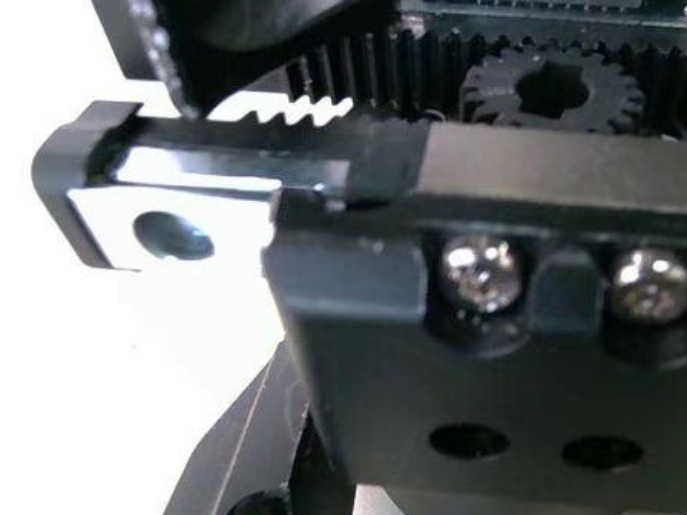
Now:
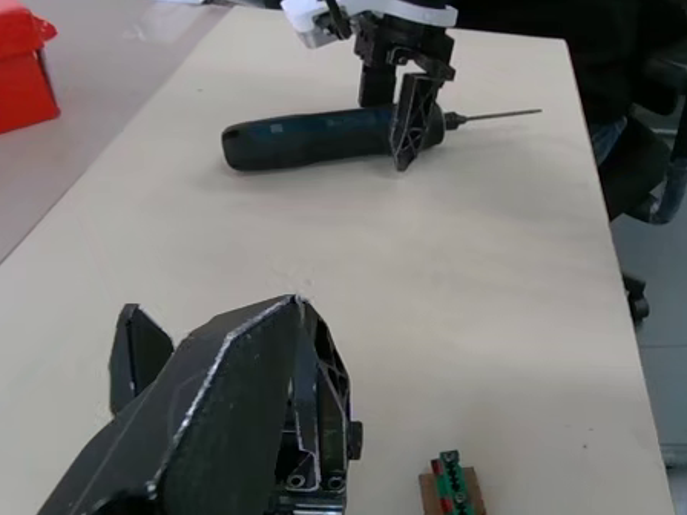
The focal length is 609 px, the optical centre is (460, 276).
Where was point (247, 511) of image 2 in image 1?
on the gripper
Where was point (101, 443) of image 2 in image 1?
on the gripper
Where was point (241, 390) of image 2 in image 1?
on the gripper
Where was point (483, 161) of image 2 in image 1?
out of view
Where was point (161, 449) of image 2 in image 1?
on the gripper
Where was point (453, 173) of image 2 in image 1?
out of view
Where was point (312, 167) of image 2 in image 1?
out of view
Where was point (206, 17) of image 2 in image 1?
out of view
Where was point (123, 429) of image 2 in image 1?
on the gripper
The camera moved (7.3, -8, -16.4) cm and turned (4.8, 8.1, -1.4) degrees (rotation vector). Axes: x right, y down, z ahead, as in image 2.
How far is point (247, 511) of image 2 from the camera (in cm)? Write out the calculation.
Match in image 1: it moves with the camera, so can't triangulate
Depth ≈ 7.6 cm
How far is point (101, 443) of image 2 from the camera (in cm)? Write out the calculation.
Match in image 1: it moves with the camera, so can't triangulate
Depth ≈ 6.1 cm
